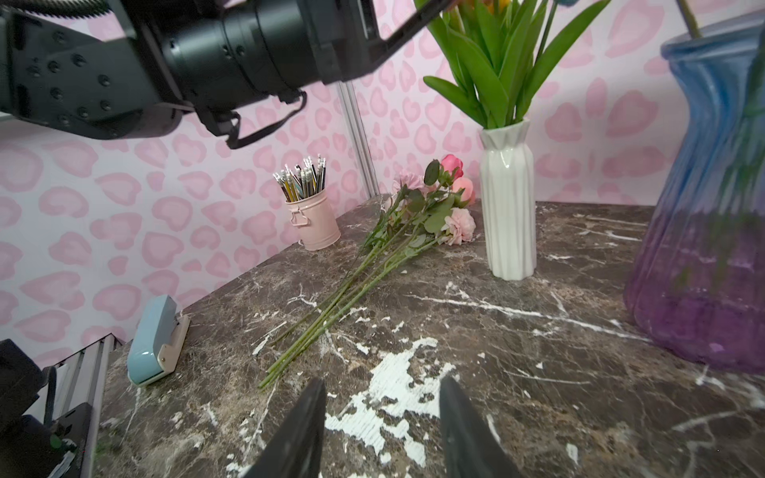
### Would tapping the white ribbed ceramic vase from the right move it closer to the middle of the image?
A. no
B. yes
B

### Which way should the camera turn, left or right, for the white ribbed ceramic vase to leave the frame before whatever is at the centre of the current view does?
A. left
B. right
A

